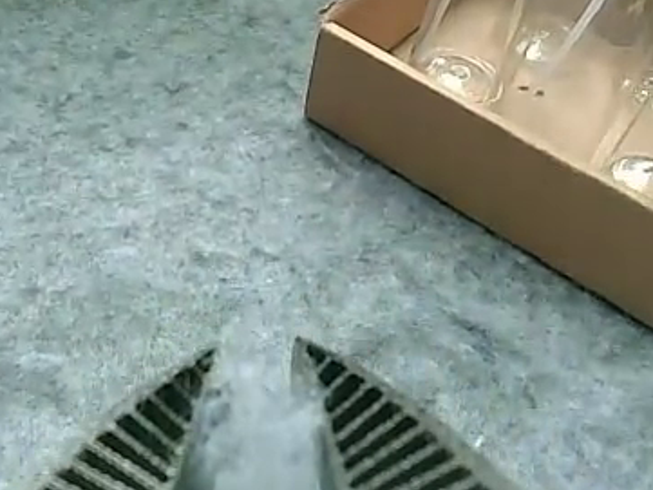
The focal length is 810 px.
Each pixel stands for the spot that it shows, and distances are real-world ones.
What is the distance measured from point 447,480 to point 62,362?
148 mm

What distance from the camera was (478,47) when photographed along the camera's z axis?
350 millimetres

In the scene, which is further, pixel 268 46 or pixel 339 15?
pixel 268 46

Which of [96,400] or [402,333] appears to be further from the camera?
[402,333]

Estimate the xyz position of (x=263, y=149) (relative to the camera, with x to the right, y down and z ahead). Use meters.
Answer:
(-0.023, -0.034, 0.289)

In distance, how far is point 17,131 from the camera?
272mm

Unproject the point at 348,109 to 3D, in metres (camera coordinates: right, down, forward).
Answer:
(0.008, -0.048, 0.288)

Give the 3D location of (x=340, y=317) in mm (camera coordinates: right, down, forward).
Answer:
(4, 22, 248)

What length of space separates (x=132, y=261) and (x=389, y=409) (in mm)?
152

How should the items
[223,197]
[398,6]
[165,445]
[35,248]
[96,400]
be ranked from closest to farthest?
[165,445] → [96,400] → [35,248] → [223,197] → [398,6]

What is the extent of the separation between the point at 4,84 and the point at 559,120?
0.698 ft

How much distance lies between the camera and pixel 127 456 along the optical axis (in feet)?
0.346

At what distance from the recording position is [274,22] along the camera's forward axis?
1.121 feet

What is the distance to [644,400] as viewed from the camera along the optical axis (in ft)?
0.818

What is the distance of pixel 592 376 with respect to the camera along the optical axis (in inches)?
9.90

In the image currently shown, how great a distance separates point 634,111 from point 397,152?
0.120m

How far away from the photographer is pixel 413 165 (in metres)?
0.286

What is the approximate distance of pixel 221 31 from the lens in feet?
1.084

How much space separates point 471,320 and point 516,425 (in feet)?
0.119

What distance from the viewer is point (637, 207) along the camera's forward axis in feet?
0.801

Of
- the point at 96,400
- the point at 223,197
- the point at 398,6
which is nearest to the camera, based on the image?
the point at 96,400

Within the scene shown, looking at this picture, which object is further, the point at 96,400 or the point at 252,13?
the point at 252,13

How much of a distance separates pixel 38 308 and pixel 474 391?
12.8 cm
